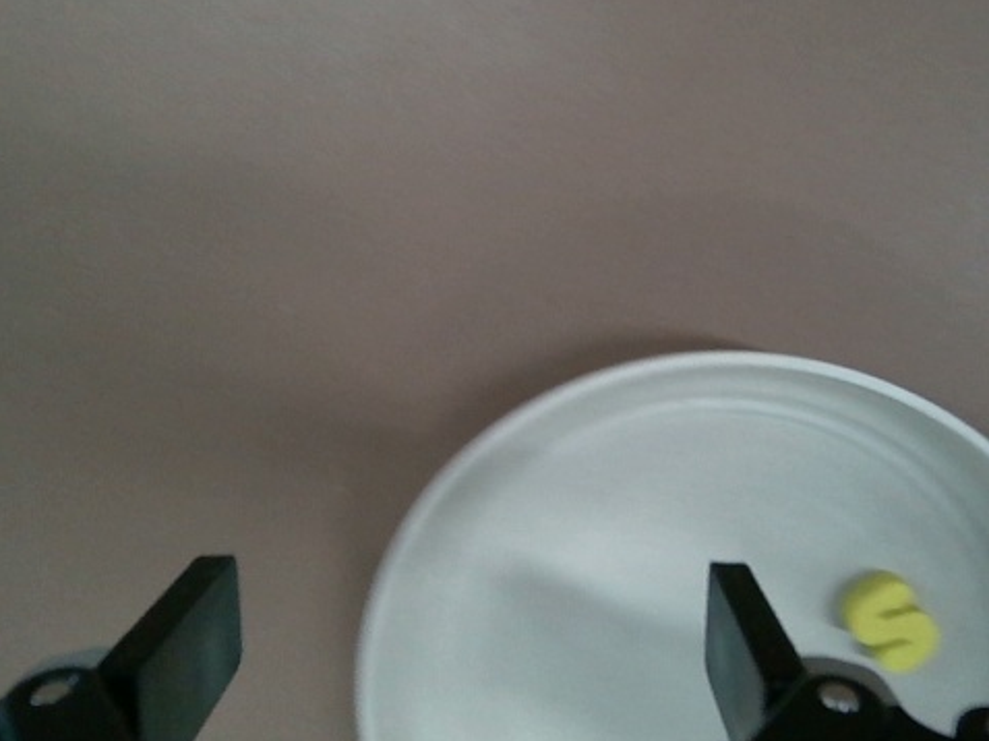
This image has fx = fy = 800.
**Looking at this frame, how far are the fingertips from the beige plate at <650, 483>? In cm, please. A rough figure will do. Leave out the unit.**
8

